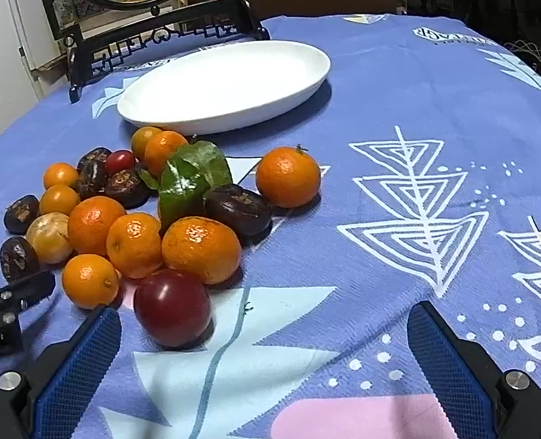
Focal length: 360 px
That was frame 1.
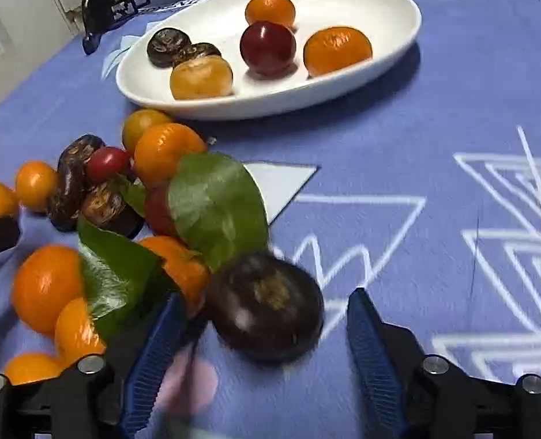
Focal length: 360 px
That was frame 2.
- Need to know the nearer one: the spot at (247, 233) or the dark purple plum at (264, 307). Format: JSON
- {"answer": "dark purple plum at (264, 307)"}
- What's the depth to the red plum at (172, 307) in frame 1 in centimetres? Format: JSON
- {"answer_cm": 16.2}
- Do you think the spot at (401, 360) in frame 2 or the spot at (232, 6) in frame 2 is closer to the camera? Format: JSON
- {"answer": "spot at (401, 360) in frame 2"}
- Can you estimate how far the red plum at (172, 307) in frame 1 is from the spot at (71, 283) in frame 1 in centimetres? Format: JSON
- {"answer_cm": 7.5}
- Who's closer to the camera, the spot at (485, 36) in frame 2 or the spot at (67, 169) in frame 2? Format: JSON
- {"answer": "spot at (67, 169) in frame 2"}
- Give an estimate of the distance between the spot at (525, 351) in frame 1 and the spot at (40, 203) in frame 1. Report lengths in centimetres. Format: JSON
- {"answer_cm": 35.6}
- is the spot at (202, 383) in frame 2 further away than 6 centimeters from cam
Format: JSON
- {"answer": true}
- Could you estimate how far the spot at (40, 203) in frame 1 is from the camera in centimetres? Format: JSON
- {"answer_cm": 25.9}
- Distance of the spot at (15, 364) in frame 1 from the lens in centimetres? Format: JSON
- {"answer_cm": 16.7}
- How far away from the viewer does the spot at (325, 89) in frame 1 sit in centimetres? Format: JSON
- {"answer_cm": 40.4}
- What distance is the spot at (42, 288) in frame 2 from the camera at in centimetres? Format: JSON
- {"answer_cm": 13.1}
